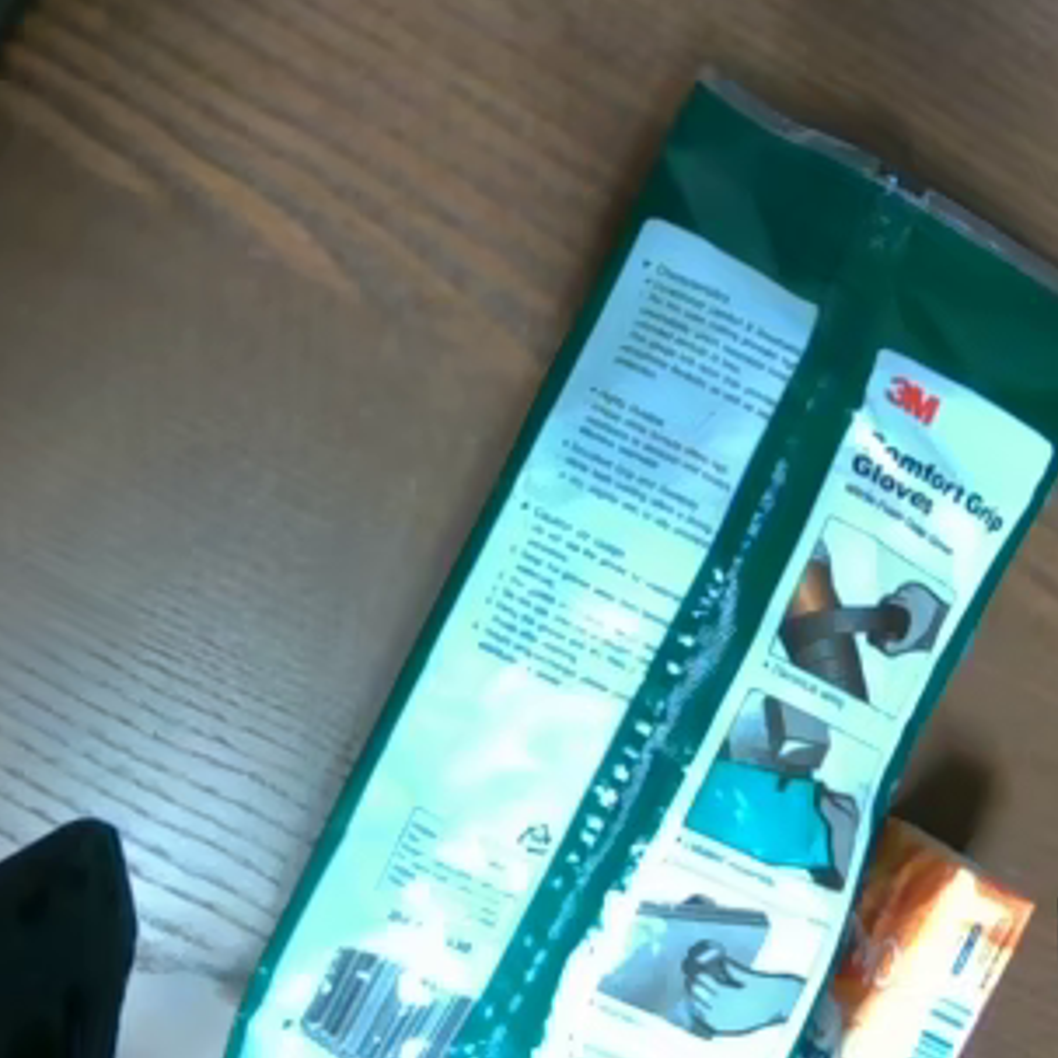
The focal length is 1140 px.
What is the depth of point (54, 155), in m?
0.310
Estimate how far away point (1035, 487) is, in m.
0.308
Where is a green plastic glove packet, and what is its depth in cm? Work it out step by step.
Position in the image: (556, 941)
Edge pixels: (444, 588), (885, 800)
Size in pixels = sqrt((885 - 444)^2 + (800 - 588)^2) = 489 px
True size: about 12.9 cm
Distance from the camera = focal length * true size / size in pixels = 1140 * 12.9 / 489 = 30.1 cm
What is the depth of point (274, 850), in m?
0.316
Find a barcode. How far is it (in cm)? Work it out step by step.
Position in the image: (368, 1021)
Edge pixels: (319, 986), (444, 1048)
Size in pixels = sqrt((444 - 319)^2 + (1048 - 986)^2) = 140 px
True size: about 3.5 cm
Distance from the camera = focal length * true size / size in pixels = 1140 * 3.5 / 140 = 28.5 cm
